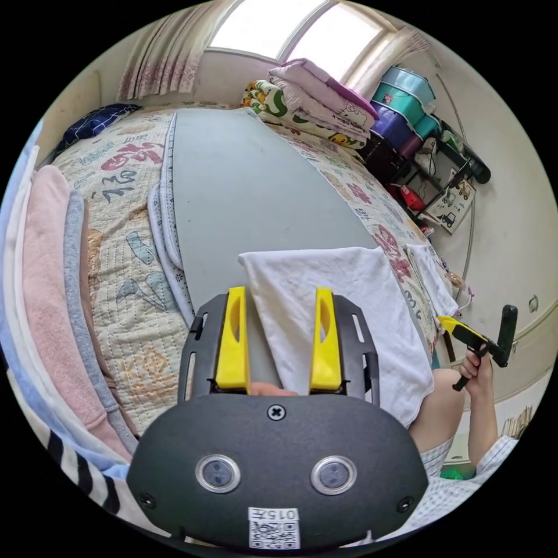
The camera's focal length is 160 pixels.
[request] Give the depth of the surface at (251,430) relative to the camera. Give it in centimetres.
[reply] 4.0
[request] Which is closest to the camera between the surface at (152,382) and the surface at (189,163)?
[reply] surface at (152,382)
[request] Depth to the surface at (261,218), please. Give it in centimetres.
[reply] 32.3
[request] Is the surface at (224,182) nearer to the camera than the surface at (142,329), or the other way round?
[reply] surface at (142,329)
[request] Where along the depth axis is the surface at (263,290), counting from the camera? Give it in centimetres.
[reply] 22.9
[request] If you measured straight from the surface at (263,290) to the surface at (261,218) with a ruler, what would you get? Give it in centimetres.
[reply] 17.4
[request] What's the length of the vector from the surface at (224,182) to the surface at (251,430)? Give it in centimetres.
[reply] 43.5
